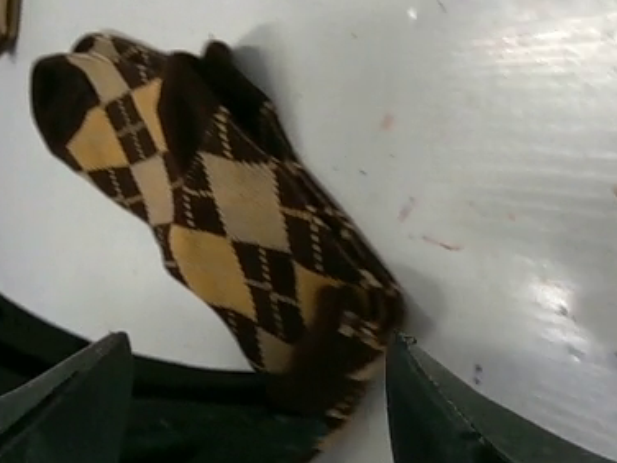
<question>The argyle sock at (x=233, y=219) is how far from the camera? Use centimeters.</question>
<answer>23.6</answer>
<question>I'd like to know the distance between the point at (x=376, y=417) and the argyle sock at (x=233, y=219). Use centimeters.</question>
<answer>8.7</answer>
<question>Tell me the depth offset from the point at (x=481, y=330) to the point at (x=376, y=417). Use centimeters.</question>
<answer>3.5</answer>
<question>distance from the point at (x=374, y=299) to the point at (x=553, y=194)? Use centimeters.</question>
<answer>6.1</answer>
<question>quick q: the point at (x=374, y=299) under 45 cm from the cam? Yes or no?</question>
<answer>Yes.</answer>
